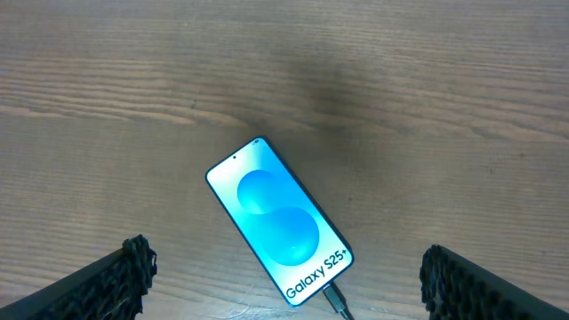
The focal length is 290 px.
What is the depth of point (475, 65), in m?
0.327
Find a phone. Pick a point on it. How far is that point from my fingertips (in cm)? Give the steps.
Where the fingertips would meet: pixel (283, 262), depth ≈ 9.5 cm
Phone: pixel (295, 240), depth ≈ 27.0 cm
Ahead = object depth − fingertip depth = 27.0 − 9.5 = 17.5 cm
Right of the fingertips ≈ 0.9 cm
Down from the fingertips ≈ 4.1 cm
Distance = √(ahead² + right² + down²) = √(17.5² + 0.9² + 4.1²) = 18.0 cm
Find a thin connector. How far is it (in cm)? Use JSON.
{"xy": [332, 293], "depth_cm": 26.2}
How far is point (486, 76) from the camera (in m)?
0.322
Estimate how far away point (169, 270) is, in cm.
27.7
